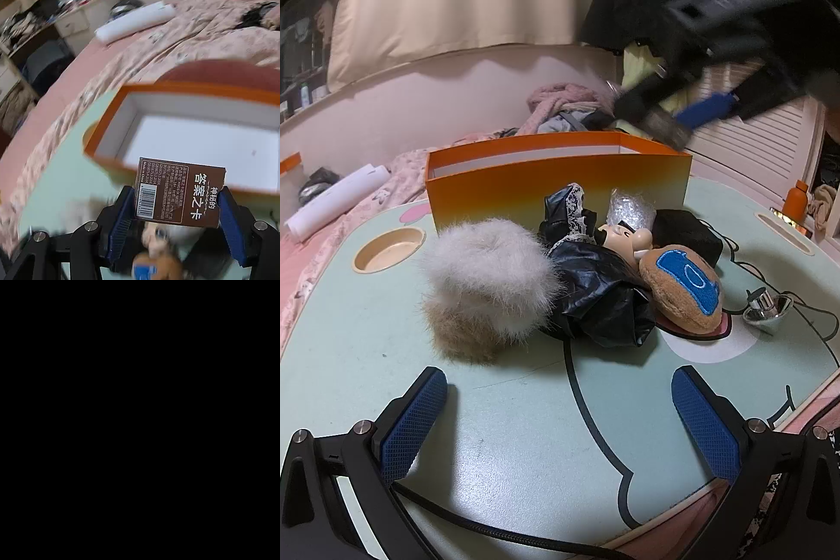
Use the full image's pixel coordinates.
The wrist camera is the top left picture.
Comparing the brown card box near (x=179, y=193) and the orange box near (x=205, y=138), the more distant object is the orange box.
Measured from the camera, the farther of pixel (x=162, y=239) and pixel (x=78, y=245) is pixel (x=162, y=239).
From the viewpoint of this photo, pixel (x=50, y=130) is 651 mm away.
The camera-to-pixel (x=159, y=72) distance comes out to 562 mm.
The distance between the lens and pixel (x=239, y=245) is 61 mm.
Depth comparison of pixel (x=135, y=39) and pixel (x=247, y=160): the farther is pixel (x=135, y=39).
